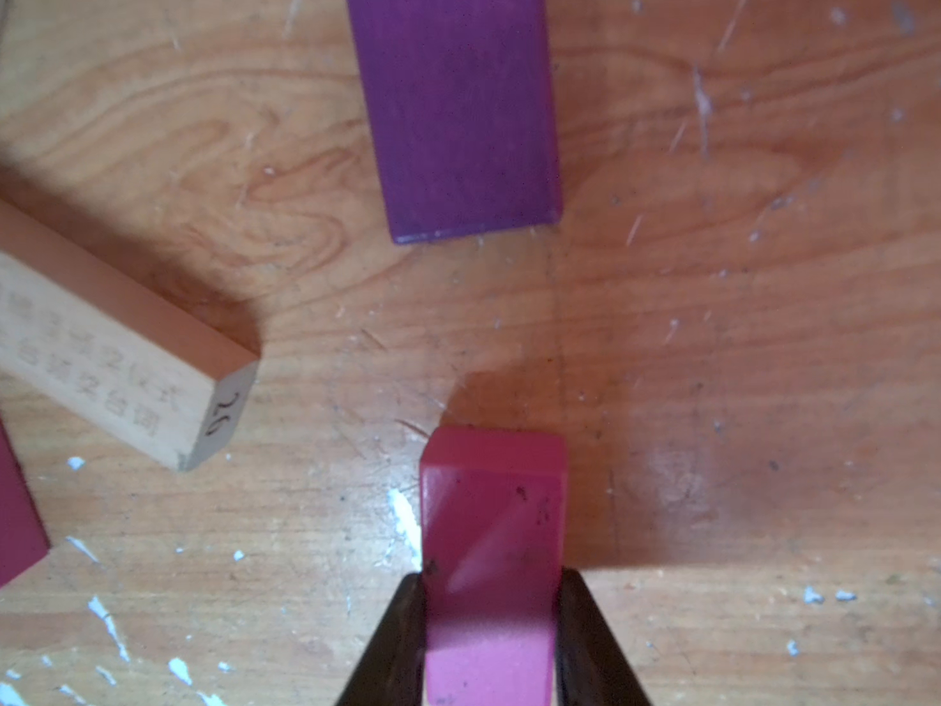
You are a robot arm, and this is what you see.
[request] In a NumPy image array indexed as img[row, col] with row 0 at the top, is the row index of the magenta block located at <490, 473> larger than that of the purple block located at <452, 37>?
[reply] yes
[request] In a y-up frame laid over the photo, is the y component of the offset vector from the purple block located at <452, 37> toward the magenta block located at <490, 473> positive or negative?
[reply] negative
